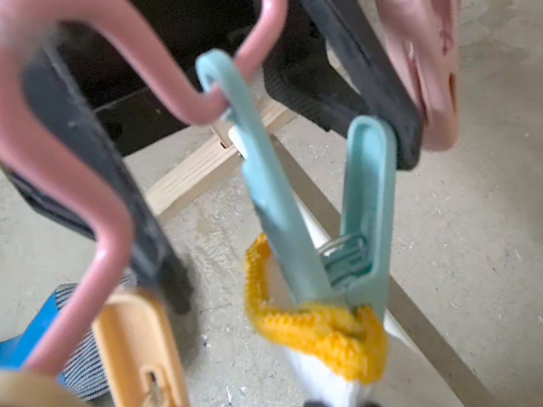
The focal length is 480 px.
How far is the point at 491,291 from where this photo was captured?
0.262 metres

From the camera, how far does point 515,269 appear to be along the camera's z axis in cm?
26.2

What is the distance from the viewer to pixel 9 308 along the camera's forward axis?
418 mm

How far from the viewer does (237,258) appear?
1.144ft

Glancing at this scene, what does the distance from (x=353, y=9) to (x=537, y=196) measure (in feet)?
0.747

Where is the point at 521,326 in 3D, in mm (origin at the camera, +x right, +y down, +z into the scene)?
(135, 61, 247)

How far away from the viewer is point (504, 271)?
26.4 centimetres

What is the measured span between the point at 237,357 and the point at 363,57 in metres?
0.242

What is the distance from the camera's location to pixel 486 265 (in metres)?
0.270

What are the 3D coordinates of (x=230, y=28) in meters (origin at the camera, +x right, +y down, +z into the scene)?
(-0.012, -0.052, 0.151)

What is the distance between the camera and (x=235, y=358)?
311mm

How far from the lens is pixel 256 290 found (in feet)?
0.395

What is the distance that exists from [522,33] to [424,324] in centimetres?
23.0

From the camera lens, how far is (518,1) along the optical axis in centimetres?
36.1

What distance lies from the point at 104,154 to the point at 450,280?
237mm

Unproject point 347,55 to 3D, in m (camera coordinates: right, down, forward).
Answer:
(0.018, -0.032, 0.106)
